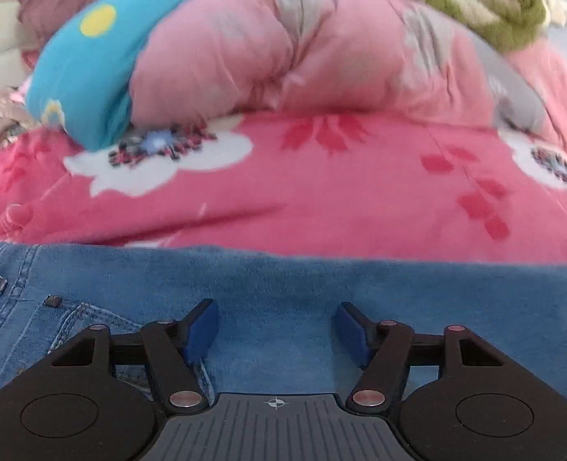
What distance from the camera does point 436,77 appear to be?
1.215 feet

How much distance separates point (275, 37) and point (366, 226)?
0.887 ft

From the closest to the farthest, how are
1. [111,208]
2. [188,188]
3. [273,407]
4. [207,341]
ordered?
[273,407] → [207,341] → [111,208] → [188,188]

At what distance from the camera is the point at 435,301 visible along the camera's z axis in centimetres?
14.7

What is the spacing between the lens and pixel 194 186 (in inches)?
10.61

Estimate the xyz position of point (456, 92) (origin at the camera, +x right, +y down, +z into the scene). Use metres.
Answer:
(0.259, -0.207, 0.380)

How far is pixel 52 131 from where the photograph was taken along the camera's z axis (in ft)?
1.266

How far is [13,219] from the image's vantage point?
0.196 meters

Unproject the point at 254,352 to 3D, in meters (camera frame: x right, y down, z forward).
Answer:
(-0.012, 0.053, 0.128)

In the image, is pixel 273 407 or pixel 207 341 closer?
pixel 273 407

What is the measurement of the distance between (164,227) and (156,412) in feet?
0.569

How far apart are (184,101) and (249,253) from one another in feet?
0.852

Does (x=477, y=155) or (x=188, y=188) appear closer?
(x=188, y=188)

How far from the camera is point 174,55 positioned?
0.308 metres

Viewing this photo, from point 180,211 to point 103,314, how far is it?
0.346 feet

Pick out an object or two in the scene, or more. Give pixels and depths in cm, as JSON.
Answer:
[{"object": "turquoise cloth", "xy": [82, 63], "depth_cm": 30.6}]

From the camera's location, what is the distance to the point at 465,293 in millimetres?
151

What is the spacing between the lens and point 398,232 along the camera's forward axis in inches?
8.67
